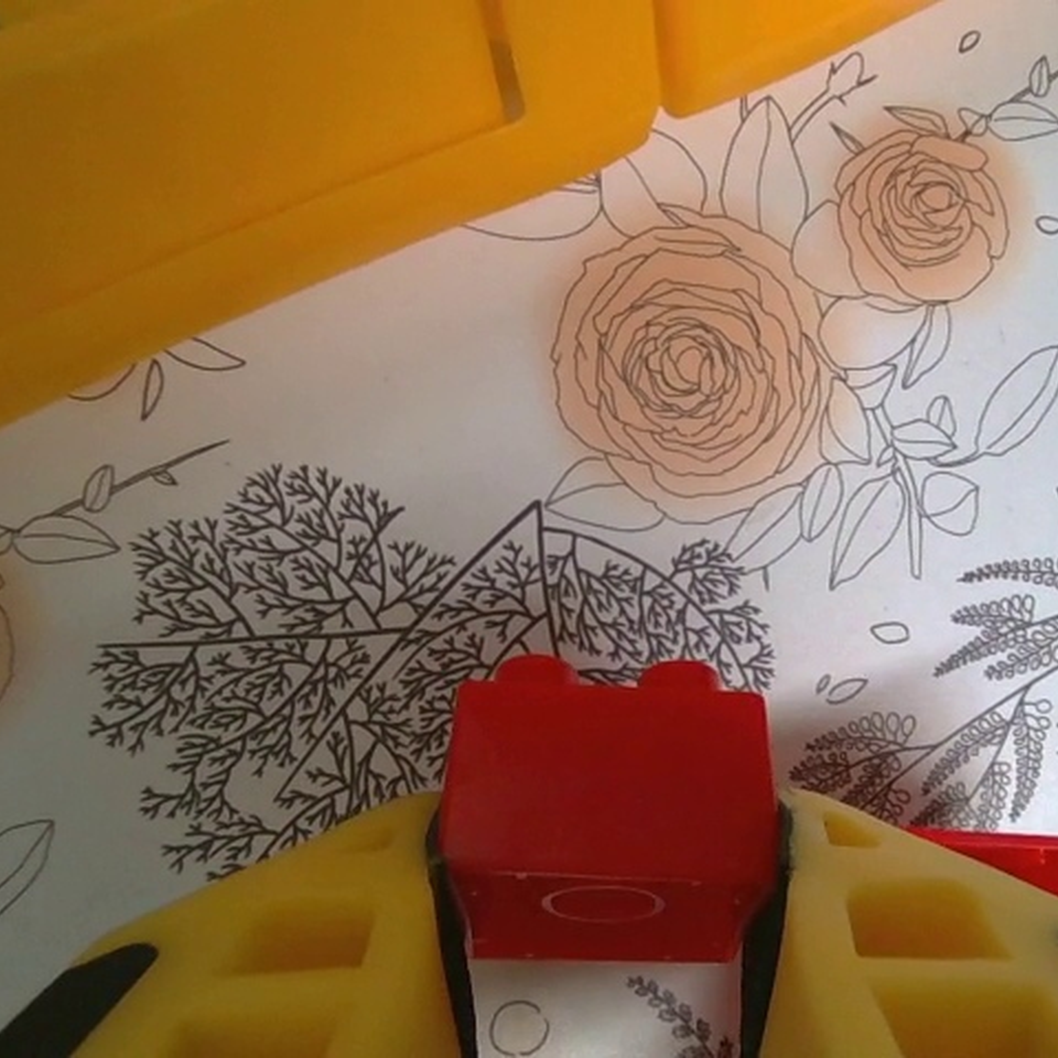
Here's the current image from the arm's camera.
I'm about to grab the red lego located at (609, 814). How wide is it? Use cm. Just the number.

3.1

